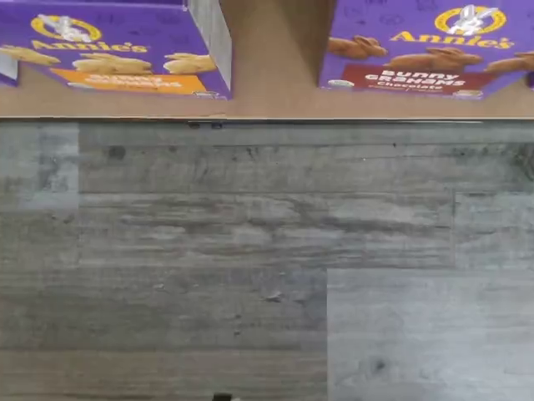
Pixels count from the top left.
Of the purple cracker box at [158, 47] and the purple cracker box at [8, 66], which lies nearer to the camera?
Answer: purple cracker box at [158, 47]
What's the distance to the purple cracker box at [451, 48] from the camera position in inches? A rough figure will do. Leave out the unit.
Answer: 12
